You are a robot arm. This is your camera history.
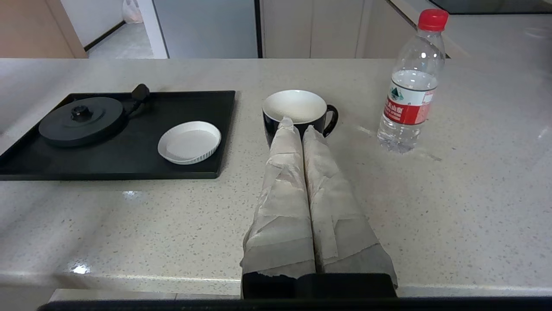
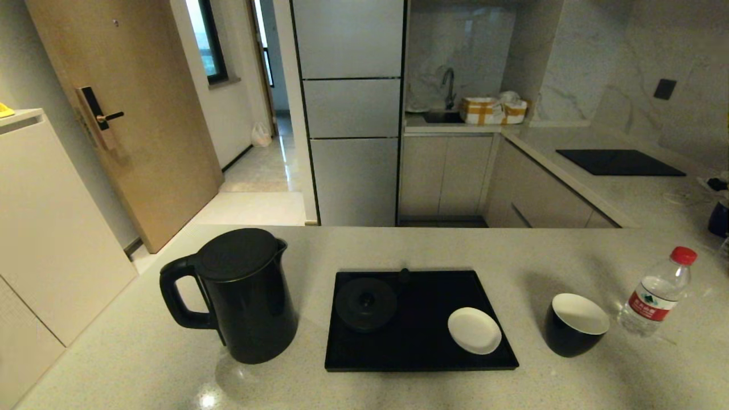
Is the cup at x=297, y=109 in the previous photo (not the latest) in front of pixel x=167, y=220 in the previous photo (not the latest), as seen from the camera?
no
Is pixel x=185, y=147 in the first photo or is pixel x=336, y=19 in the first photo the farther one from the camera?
pixel x=336, y=19 in the first photo
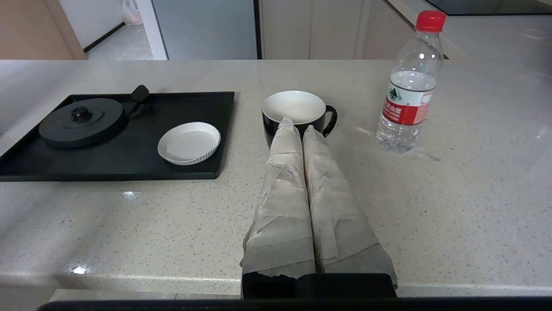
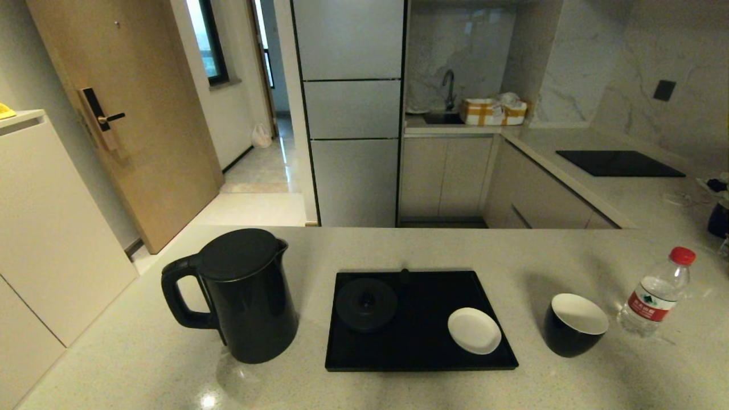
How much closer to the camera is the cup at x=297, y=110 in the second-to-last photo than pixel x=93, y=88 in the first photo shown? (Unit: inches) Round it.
7 inches
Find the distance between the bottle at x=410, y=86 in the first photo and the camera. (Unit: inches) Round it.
roughly 15 inches
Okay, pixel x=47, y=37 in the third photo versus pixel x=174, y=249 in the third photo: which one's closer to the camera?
pixel x=174, y=249 in the third photo
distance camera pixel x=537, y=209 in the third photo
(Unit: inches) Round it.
roughly 15 inches
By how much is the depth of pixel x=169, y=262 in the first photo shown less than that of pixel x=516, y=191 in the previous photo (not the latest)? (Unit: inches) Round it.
3 inches
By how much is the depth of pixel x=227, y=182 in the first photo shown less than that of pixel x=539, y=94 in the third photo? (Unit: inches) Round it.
6 inches
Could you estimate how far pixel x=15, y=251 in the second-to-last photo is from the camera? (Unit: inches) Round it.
roughly 13 inches
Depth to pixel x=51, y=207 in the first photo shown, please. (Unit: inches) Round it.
roughly 15 inches
